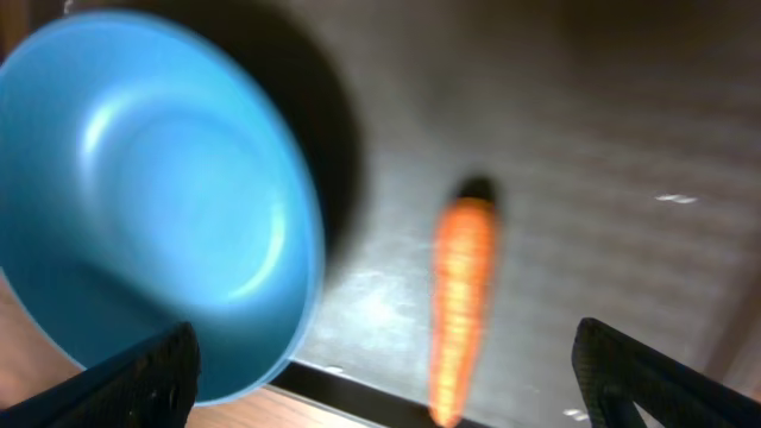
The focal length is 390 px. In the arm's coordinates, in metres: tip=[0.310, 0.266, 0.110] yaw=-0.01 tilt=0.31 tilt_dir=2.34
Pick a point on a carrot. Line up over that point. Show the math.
Carrot: pixel (466, 237)
Going straight down, the gripper lands at: (426, 232)
Gap right in the picture ≈ 0.021 m
Gap up in the picture ≈ 0.005 m
Picture right, in the arm's axes = (cos(yaw), sin(yaw)) = (cos(-0.01), sin(-0.01)) = (1.000, -0.010)
Picture up, in the arm's axes = (-sin(yaw), cos(yaw)) = (0.010, 1.000)
Move = gap right × picture right + gap up × picture up = 0.021 × (1.000, -0.010) + 0.005 × (0.010, 1.000) = (0.021, 0.005) m
New position = tip + move = (0.310, 0.266) + (0.021, 0.005) = (0.331, 0.271) m
Distance to move = √(0.021² + 0.005²) = 0.022 m
Lined up before moving (within 0.02 m)? 0.022 ≥ 0.02, so no
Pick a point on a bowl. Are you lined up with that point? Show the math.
Bowl: pixel (162, 224)
Going straight down, the gripper lands at: (426, 232)
Gap right in the picture ≈ -0.168 m
Gap up in the picture ≈ -0.006 m (measured parallel to the ground, though from here the point appears above the landing spot)
Picture right, in the arm's axes = (cos(yaw), sin(yaw)) = (cos(-0.01), sin(-0.01)) = (1.000, -0.010)
Picture up, in the arm's axes = (-sin(yaw), cos(yaw)) = (0.010, 1.000)
Move = gap right × picture right + gap up × picture up = -0.168 × (1.000, -0.010) + (-0.006) × (0.010, 1.000) = (-0.168, -0.004) m
New position = tip + move = (0.310, 0.266) + (-0.168, -0.004) = (0.142, 0.262) m
Distance to move = √((-0.168)² + (-0.004)²) = 0.168 m
Lined up (within 0.02 m)? 0.168 ≥ 0.02, so no
